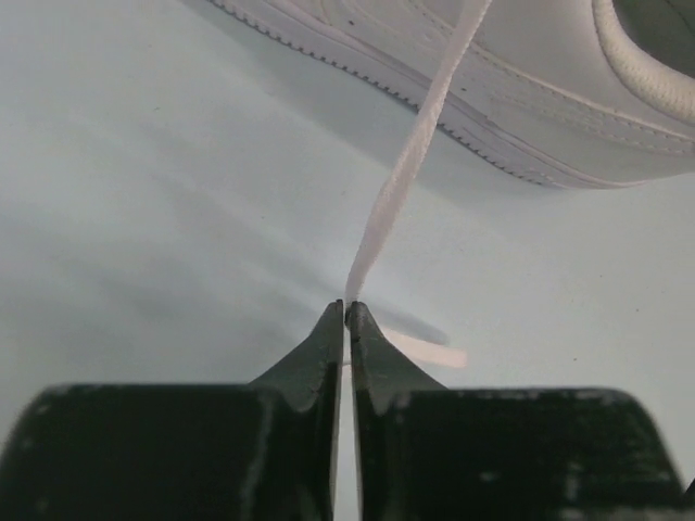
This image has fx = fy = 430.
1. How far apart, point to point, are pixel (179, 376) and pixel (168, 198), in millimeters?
About 79 mm
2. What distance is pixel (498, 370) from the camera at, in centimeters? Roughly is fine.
About 21 cm
